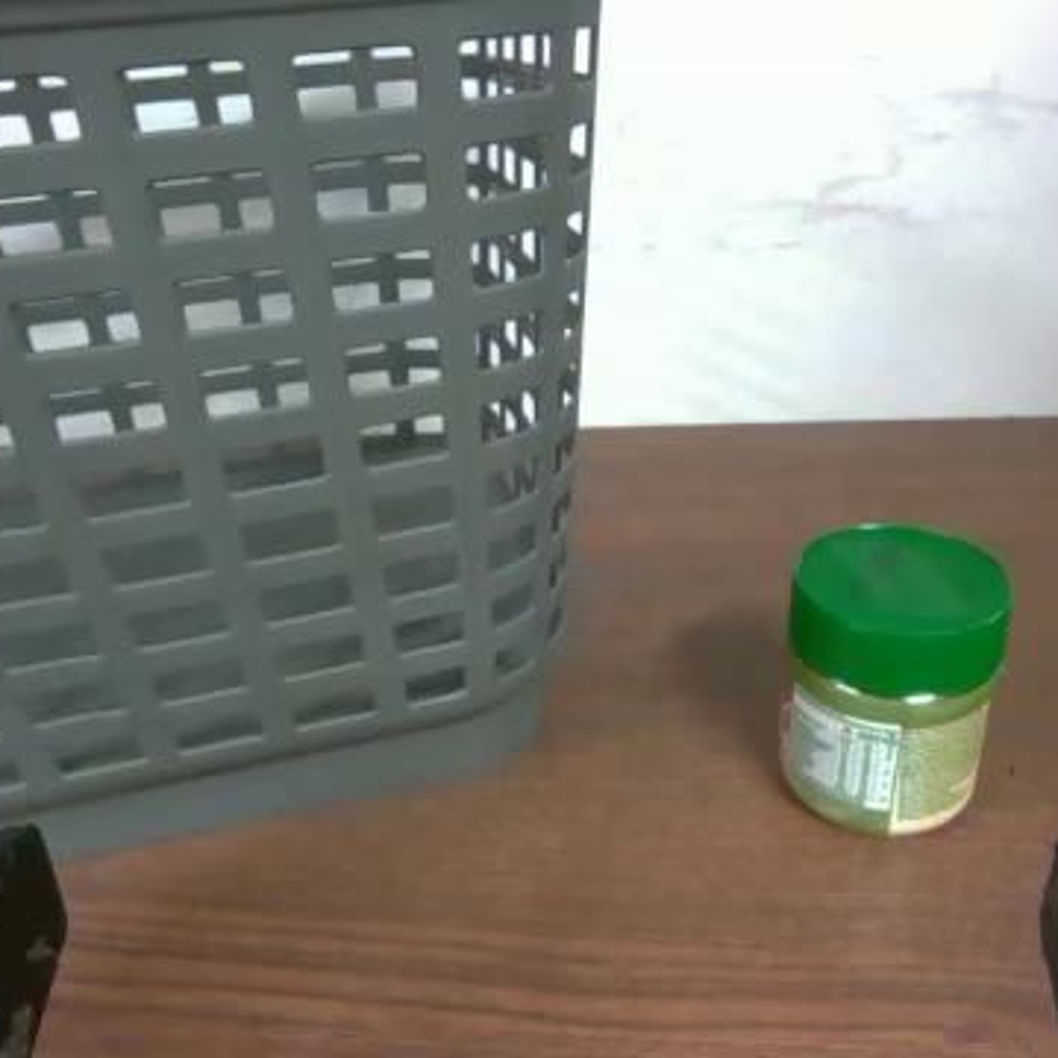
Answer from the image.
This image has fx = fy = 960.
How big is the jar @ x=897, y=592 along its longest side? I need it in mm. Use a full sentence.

End to end, the jar @ x=897, y=592 spans about 101 mm.

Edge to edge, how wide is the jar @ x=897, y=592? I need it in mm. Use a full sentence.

A gripper closing on the jar @ x=897, y=592 needs an opening of about 59 mm.

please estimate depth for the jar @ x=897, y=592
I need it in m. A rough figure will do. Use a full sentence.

The jar @ x=897, y=592 is at a depth of 0.29 m.

